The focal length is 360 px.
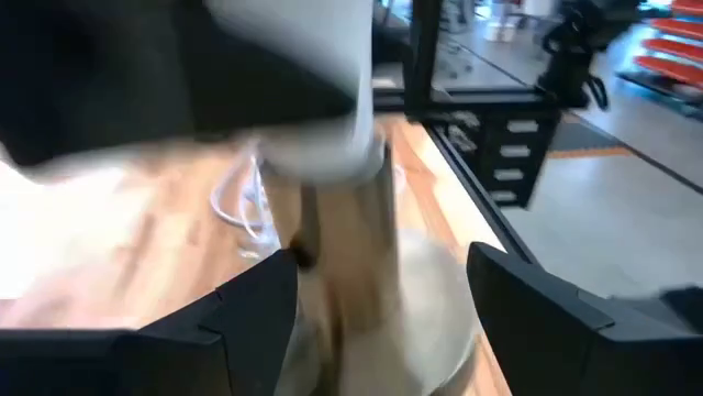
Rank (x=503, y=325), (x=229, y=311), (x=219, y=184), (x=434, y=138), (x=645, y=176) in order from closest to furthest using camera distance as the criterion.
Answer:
(x=229, y=311)
(x=503, y=325)
(x=219, y=184)
(x=434, y=138)
(x=645, y=176)

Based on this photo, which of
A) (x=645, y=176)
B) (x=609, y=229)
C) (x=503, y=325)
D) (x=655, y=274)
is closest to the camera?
(x=503, y=325)

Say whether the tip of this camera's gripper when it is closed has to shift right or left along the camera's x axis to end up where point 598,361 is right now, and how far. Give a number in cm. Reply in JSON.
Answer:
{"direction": "right", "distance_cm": 3.0}

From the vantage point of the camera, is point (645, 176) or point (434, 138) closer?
point (434, 138)

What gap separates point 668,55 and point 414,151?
340.6cm

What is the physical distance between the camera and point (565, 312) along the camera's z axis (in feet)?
0.213

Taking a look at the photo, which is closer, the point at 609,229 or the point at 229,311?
the point at 229,311

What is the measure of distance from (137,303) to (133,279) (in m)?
0.026

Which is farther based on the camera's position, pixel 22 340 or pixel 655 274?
pixel 655 274

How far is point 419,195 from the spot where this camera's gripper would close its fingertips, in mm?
267

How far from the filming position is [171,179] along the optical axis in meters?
0.385

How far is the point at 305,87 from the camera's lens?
2.91 inches

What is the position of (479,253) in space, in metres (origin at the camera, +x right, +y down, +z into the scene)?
(0.035, 0.014, 0.099)

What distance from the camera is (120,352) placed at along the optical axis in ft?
0.114

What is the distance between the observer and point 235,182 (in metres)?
0.384

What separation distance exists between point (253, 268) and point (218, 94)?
0.041m

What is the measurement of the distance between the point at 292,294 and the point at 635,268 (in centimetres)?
162.4

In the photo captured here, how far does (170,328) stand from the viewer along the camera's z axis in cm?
5.9

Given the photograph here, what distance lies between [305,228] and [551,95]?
1.973 ft

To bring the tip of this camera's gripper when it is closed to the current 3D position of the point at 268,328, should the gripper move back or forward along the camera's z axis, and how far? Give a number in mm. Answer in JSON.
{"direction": "back", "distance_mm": 33}

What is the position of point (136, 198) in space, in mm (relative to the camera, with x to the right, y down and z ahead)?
(-218, -3, 353)

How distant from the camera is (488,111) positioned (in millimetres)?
548

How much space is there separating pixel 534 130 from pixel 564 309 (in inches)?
23.24

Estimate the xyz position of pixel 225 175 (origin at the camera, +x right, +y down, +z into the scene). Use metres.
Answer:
(-0.143, -0.029, 0.395)

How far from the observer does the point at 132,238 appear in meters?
0.303

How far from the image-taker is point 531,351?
0.248 ft

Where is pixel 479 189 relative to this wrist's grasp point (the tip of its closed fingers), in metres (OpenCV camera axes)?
(0.127, -0.032, 0.282)
